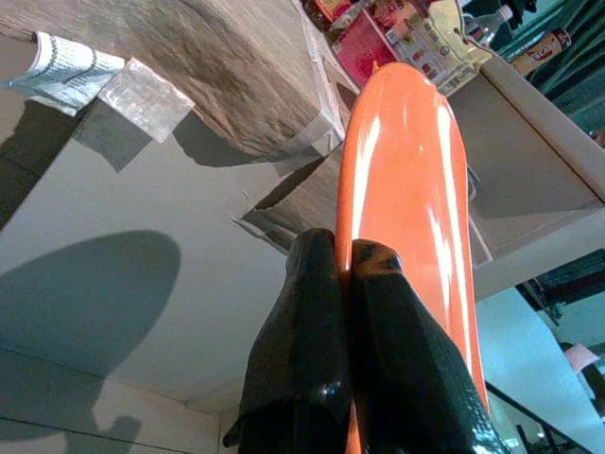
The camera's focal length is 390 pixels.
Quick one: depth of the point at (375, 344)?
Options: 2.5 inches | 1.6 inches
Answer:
2.5 inches
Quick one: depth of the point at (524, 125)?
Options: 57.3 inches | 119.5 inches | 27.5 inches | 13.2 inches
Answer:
27.5 inches
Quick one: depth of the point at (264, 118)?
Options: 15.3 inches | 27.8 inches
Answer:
15.3 inches
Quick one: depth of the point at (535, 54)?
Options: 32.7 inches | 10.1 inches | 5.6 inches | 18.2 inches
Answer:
32.7 inches
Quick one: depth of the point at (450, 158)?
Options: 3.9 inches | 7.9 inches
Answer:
7.9 inches
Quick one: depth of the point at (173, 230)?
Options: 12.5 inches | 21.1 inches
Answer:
21.1 inches
